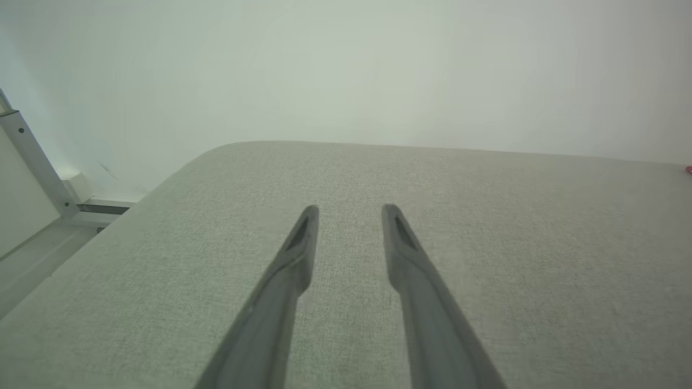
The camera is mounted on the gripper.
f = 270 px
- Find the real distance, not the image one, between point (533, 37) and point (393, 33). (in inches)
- The vector from point (533, 37) to point (393, 33) has a length of 11.1 inches.
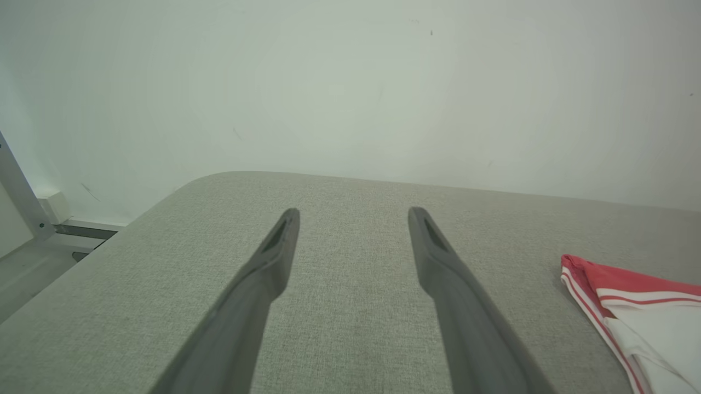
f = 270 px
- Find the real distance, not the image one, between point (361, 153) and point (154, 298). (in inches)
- The vector from point (361, 153) to point (154, 298) has a length of 18.9 inches.
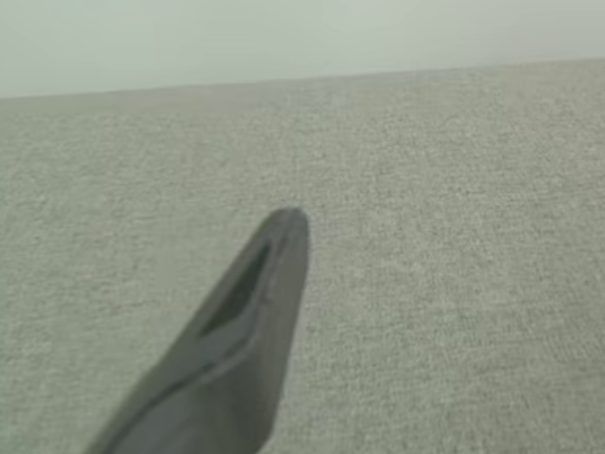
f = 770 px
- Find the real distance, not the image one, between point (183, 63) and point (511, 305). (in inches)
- The vector from point (183, 63) to point (511, 305) has a length of 15.2 inches.
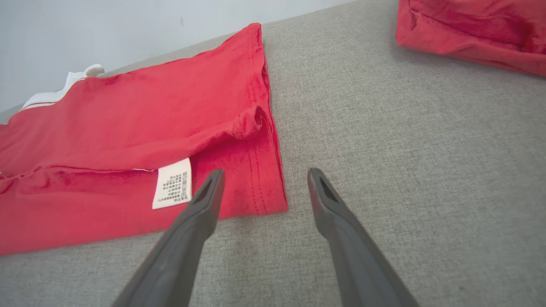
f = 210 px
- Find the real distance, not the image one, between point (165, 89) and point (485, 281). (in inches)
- The vector from point (165, 89) to point (485, 281) has a length of 11.8 inches.
